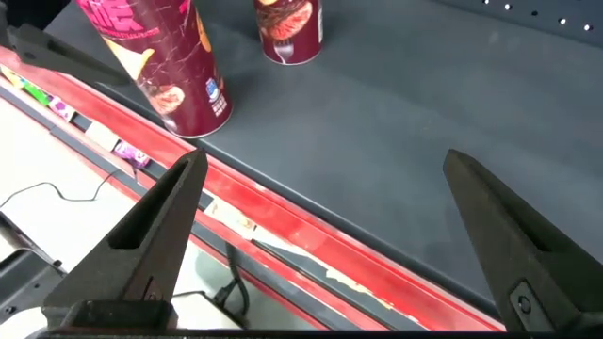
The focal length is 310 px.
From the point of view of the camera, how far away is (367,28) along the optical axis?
310mm

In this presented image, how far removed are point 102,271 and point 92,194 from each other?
1.450 meters

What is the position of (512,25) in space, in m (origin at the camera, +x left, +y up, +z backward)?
(-0.208, 0.141, -0.302)

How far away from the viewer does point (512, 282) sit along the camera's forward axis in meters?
0.081

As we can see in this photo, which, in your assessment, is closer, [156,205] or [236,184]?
[156,205]

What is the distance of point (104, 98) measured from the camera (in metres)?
0.311

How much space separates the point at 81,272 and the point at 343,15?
1.075 ft

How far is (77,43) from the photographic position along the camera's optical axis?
1.137 ft

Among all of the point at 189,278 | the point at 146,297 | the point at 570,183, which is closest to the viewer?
the point at 146,297

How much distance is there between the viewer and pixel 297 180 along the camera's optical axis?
0.230 m

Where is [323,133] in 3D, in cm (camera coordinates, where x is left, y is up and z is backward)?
(-1.9, 2.9, -25.1)

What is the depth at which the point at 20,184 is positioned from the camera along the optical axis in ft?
4.347

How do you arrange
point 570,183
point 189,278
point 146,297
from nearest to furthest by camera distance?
point 146,297 < point 570,183 < point 189,278

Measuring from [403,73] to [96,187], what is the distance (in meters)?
1.382

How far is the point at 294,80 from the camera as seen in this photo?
285 mm

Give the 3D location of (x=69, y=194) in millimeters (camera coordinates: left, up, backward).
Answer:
(967, -108, -1284)

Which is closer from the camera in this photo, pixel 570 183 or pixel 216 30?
pixel 570 183

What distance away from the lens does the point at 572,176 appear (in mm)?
214

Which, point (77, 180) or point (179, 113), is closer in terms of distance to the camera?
point (179, 113)

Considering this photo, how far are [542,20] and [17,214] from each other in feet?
5.697

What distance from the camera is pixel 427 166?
226 millimetres

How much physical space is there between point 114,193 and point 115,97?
1.114m

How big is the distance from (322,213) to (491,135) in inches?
5.70
